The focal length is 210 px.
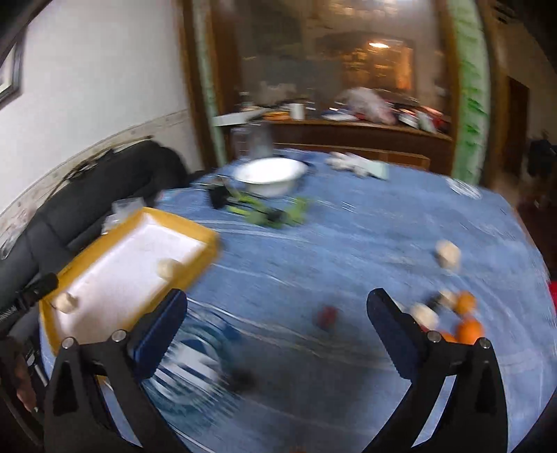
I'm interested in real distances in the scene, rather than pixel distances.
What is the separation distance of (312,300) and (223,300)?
0.359 ft

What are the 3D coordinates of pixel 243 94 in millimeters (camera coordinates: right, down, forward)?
(-202, -846, 1139)

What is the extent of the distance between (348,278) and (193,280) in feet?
0.69

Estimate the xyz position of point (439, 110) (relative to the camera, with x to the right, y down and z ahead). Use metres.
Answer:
(0.746, -0.544, 0.646)

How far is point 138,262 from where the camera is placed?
32.2 cm

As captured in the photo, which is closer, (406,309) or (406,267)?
(406,309)

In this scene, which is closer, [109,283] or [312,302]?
[312,302]

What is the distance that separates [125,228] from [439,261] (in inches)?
22.47

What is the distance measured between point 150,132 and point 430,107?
64.31 inches

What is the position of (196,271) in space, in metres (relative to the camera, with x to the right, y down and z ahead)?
(-0.109, 0.057, 0.279)

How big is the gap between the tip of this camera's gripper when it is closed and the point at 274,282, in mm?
146

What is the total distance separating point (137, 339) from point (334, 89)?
1141mm

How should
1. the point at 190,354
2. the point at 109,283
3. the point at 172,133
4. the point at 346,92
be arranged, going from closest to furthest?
the point at 190,354
the point at 109,283
the point at 346,92
the point at 172,133

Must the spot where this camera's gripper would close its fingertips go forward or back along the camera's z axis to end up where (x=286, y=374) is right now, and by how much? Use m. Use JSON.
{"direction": "forward", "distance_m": 0.043}

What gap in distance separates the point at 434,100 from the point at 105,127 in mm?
1760

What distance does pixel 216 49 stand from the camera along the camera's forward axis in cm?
86.9

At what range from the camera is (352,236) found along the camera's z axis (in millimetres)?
322

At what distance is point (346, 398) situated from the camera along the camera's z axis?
0.468 feet

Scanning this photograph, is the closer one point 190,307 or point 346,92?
point 190,307

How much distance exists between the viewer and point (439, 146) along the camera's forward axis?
64.4cm

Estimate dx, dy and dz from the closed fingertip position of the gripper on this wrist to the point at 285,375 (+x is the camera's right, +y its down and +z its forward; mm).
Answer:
(9, 103, 43)

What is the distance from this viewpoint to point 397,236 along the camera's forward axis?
30.9 cm

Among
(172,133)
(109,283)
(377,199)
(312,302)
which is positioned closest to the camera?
(312,302)

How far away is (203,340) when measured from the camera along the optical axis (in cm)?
20.8

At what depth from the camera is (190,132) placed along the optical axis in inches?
57.11

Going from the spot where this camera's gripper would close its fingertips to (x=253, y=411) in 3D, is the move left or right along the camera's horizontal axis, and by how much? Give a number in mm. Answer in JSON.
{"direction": "left", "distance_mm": 22}

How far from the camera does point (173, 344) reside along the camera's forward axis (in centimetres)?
20.5
